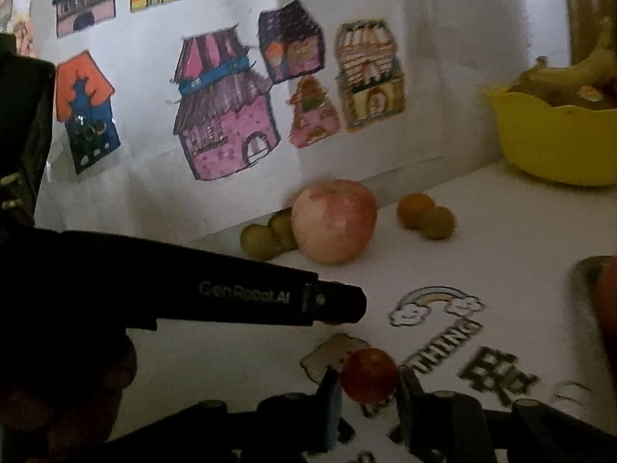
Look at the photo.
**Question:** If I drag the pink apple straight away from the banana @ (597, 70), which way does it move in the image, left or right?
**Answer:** left

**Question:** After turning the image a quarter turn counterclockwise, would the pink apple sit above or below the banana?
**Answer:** below

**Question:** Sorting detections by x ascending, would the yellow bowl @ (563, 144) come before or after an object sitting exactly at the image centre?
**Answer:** after

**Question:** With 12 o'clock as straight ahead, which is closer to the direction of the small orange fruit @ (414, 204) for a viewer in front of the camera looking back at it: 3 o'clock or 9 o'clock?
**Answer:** 9 o'clock

